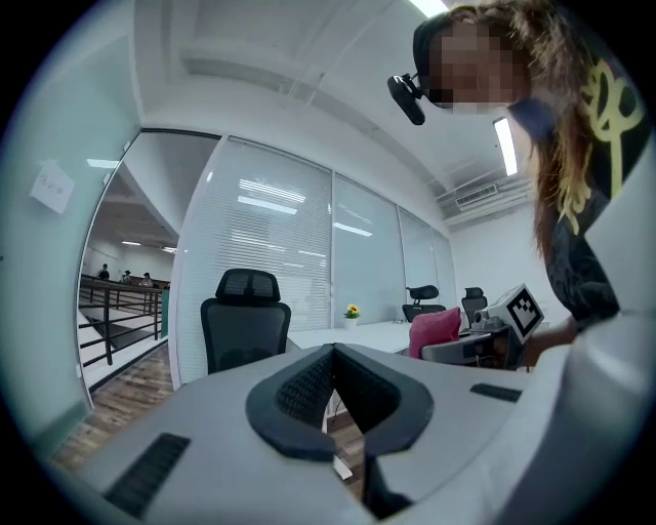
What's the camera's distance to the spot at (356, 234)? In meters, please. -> 1.515
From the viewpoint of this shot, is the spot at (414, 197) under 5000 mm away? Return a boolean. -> True
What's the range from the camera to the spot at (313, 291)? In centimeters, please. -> 117.3
